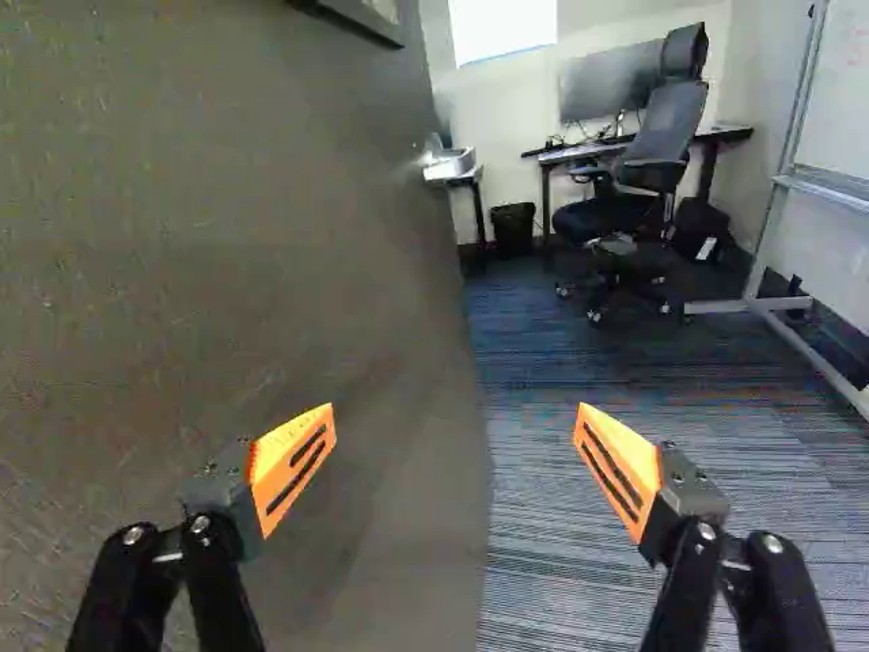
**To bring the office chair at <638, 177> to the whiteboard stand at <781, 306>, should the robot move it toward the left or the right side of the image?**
right

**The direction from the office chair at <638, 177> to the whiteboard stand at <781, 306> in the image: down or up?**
down

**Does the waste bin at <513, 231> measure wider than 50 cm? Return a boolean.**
False

